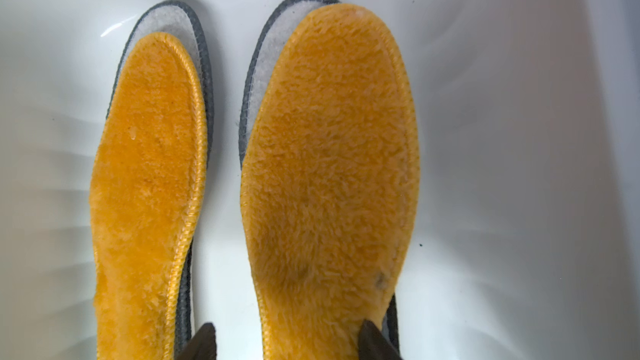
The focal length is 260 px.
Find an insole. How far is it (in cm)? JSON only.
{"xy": [331, 163], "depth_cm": 10.8}
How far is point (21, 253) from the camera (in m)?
0.136
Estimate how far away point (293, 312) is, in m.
0.106
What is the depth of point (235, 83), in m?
0.147
